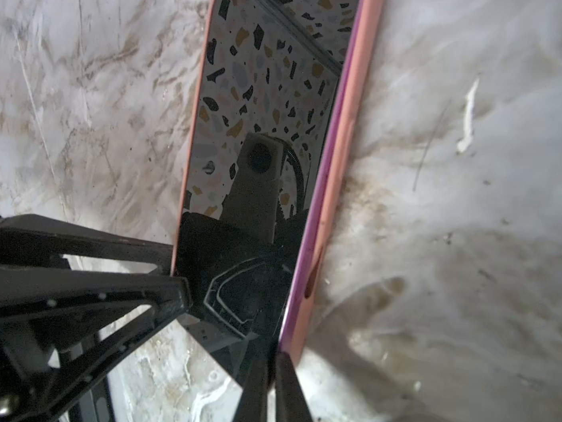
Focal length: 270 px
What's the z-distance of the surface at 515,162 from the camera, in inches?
2.8 inches
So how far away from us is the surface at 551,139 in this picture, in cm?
6.7 centimeters
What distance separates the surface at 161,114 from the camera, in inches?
6.1 inches
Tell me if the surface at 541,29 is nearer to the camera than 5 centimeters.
no
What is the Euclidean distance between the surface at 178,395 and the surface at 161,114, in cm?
15.5 centimeters
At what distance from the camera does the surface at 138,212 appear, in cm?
17.1 centimeters
